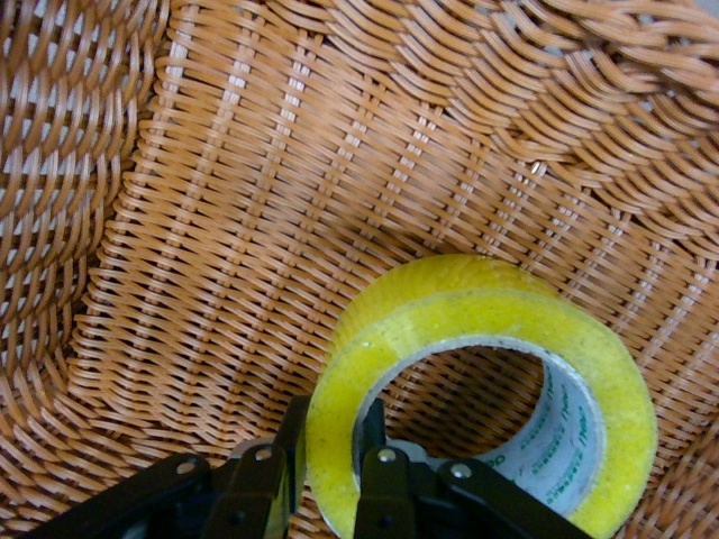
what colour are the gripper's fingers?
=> the gripper's fingers are black.
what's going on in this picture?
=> a black gripper is closing around the edge of a roll of yellow tape in a woven wicker basket.
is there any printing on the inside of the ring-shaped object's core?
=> yes, there is green printing on the inside of the core.
Camera-to-brown wicker basket at x=225, y=226 range? Reply in plain English.
=> 6.7in.
